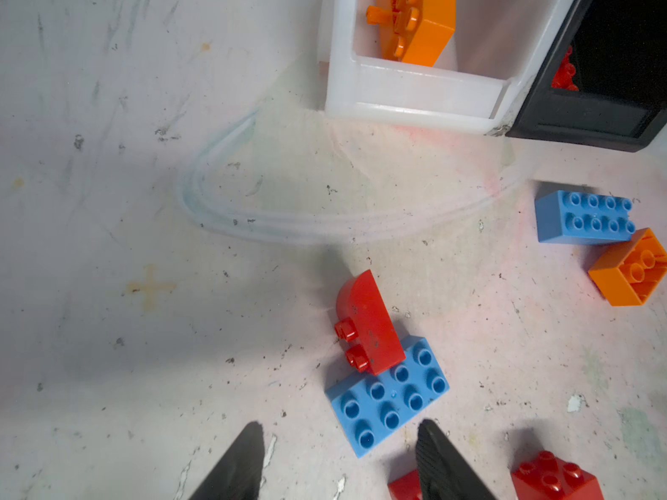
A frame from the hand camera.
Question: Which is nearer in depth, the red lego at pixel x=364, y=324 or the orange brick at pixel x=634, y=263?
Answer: It looks like the red lego is nearer.

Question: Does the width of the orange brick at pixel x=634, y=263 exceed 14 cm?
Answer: Nope.

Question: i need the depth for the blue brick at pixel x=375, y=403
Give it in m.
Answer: The blue brick at pixel x=375, y=403 sits about 0.154 m away.

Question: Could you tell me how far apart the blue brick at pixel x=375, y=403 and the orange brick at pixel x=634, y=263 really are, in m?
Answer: ~0.219 m

